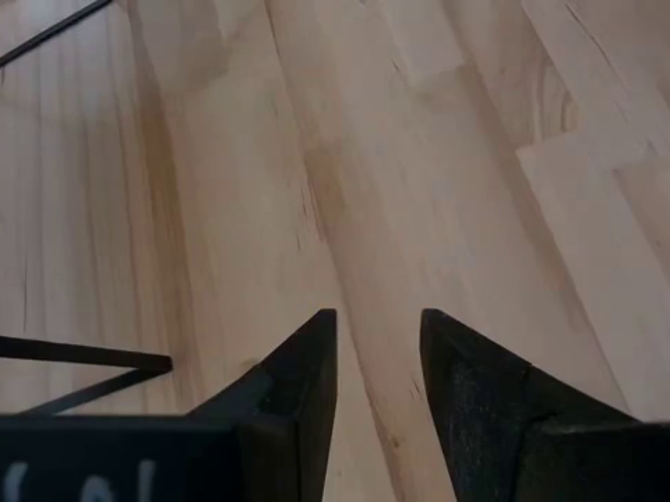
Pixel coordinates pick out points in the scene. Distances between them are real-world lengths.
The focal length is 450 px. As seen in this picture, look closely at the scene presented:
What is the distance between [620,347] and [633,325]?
15 millimetres

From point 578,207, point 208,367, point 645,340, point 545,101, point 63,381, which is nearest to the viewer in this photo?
point 645,340

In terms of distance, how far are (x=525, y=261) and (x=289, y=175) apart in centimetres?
18.0

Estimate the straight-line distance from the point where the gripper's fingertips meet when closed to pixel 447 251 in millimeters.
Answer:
195

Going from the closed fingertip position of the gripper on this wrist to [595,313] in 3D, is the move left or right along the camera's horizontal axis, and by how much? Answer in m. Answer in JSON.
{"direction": "right", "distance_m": 0.138}

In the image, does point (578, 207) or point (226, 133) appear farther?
point (226, 133)

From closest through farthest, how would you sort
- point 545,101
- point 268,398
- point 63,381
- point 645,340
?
point 268,398, point 645,340, point 545,101, point 63,381

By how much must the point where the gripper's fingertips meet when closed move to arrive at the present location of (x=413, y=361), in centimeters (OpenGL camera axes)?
(3.7, -4.9, -17.2)

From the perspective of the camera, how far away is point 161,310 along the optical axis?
351 mm

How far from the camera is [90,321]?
0.370 meters

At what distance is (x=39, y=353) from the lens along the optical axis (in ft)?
0.785

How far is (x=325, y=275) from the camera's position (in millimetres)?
316

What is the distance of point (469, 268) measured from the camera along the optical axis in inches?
11.27

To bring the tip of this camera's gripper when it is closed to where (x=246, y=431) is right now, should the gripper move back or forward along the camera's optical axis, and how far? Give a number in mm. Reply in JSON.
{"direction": "back", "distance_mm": 70}

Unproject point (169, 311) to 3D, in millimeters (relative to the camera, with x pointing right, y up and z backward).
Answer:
(-127, -47, -348)

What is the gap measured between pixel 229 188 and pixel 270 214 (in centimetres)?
4.5

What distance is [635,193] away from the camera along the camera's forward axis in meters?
0.267

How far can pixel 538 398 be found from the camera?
2.49 inches

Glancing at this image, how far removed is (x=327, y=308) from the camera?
0.309 metres

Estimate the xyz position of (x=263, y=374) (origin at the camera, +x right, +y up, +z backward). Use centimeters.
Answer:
(-1.1, -2.0, -7.1)

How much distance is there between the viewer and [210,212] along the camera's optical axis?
0.362 m

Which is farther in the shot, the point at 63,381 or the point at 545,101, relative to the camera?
the point at 63,381

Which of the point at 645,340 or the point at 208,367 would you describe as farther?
the point at 208,367

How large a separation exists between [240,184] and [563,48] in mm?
252

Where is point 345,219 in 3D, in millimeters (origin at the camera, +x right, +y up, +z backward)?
(7, 22, -323)

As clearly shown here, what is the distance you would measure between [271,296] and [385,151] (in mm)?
133

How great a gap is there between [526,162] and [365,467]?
8.64 inches
